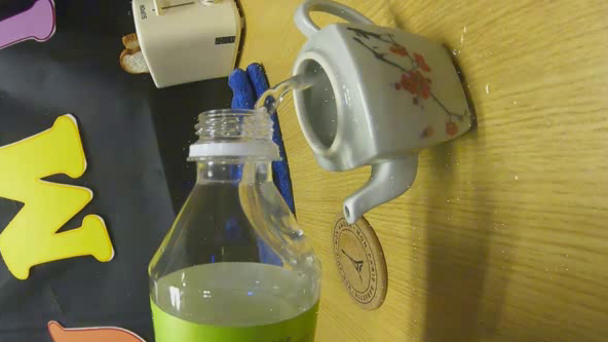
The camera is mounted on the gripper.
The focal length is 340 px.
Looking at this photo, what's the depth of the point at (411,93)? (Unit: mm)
157 millimetres from the camera.
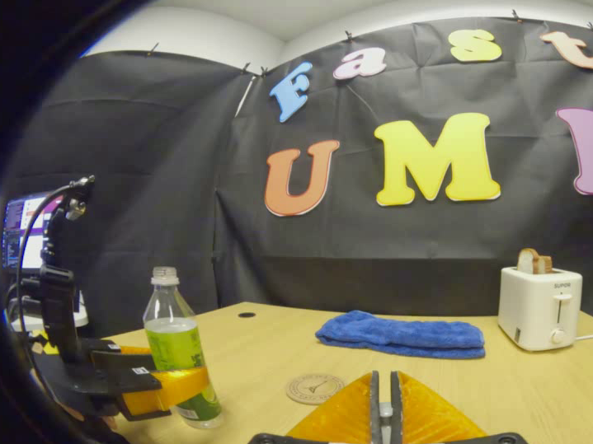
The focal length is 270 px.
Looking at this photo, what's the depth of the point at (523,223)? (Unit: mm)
457 millimetres from the camera.
